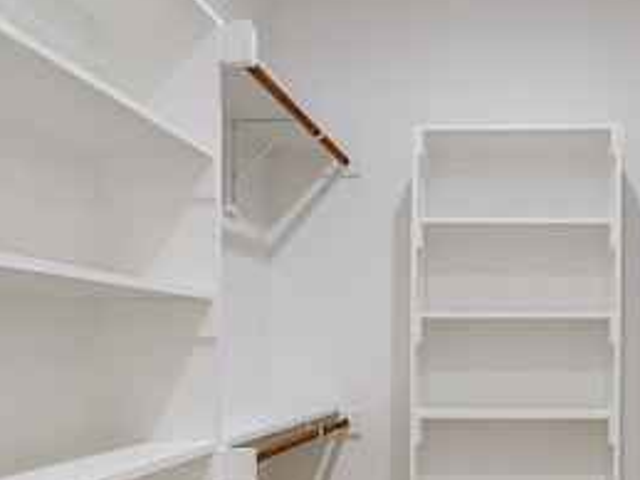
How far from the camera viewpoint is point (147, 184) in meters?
1.81

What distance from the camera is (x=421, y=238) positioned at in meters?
2.54

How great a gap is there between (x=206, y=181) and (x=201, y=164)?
0.04 meters

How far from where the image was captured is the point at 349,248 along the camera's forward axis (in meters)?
2.87

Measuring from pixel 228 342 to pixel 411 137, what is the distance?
3.14 feet

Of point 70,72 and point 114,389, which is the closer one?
point 70,72

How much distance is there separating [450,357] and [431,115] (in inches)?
34.3

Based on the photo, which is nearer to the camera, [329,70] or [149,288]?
[149,288]

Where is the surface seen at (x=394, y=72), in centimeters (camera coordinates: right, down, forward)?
(28, -59, 291)

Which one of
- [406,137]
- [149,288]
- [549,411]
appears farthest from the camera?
[406,137]

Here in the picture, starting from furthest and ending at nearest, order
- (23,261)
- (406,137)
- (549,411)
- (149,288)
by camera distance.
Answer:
(406,137), (549,411), (149,288), (23,261)

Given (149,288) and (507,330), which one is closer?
(149,288)

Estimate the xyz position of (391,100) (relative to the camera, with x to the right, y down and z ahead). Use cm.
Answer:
(27, -49, 290)

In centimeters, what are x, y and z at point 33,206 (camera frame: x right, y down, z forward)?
(-51, -5, 164)

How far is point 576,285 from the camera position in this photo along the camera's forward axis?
258cm

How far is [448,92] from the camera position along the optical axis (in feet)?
9.34

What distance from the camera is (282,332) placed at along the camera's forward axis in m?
2.90

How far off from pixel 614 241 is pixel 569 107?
2.01ft

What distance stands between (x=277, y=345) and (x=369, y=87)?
980 millimetres

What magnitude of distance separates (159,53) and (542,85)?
1.44 m

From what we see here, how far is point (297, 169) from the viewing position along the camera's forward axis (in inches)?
116

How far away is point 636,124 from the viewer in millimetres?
2655

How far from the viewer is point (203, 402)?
1.72 metres
